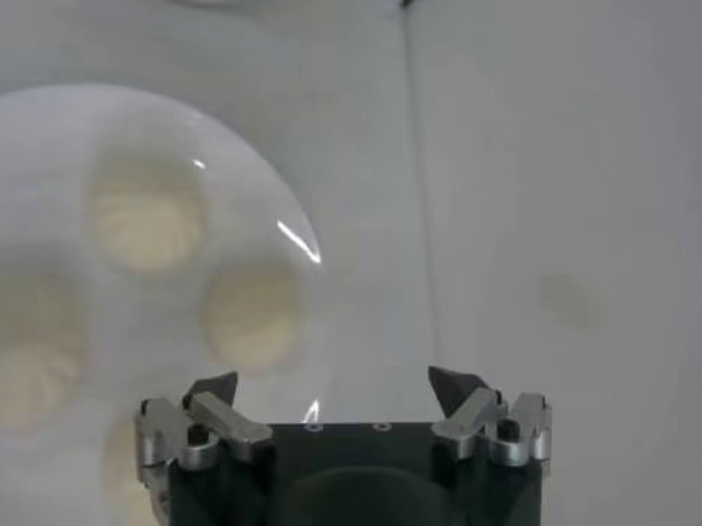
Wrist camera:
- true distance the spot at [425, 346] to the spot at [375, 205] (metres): 0.161
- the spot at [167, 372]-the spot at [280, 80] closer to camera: spot at [167, 372]
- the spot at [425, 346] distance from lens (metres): 0.513
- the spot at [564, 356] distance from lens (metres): 0.441
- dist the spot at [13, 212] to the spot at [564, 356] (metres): 0.446
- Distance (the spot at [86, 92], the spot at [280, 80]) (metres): 0.182
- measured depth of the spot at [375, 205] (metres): 0.484
